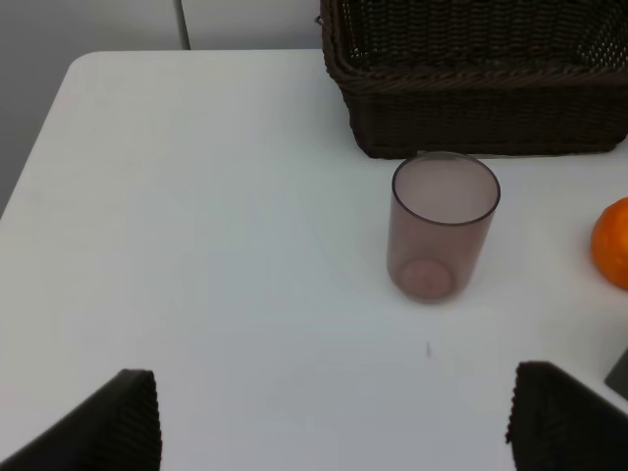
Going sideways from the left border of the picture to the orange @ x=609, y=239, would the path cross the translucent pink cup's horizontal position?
yes
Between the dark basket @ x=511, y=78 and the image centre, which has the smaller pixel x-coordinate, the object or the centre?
the centre
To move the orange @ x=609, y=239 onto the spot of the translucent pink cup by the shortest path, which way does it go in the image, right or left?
left
